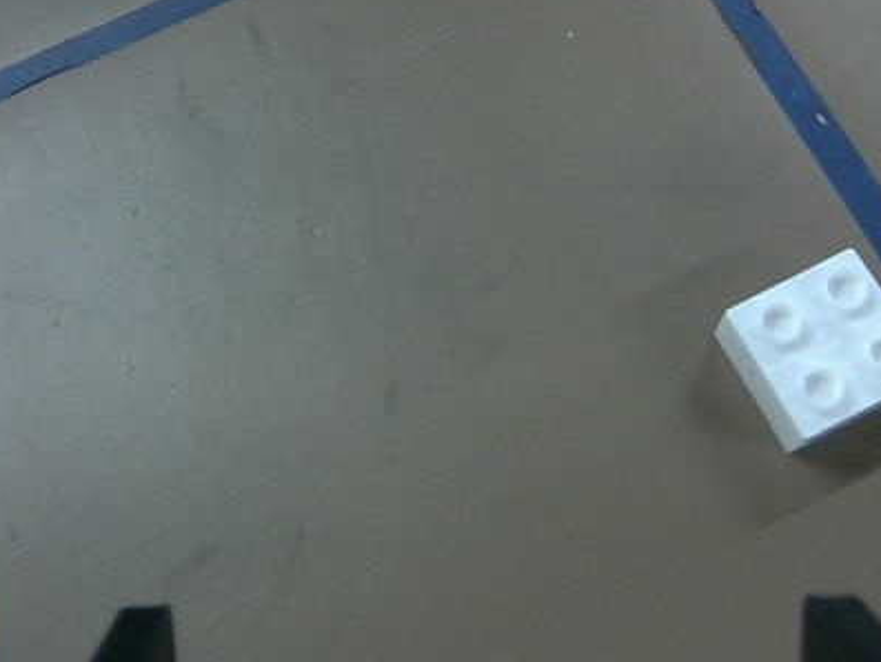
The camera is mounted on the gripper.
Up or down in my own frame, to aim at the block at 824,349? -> up
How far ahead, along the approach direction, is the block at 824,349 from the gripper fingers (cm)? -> about 6.3 cm
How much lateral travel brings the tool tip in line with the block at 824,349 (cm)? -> 7.7 cm right
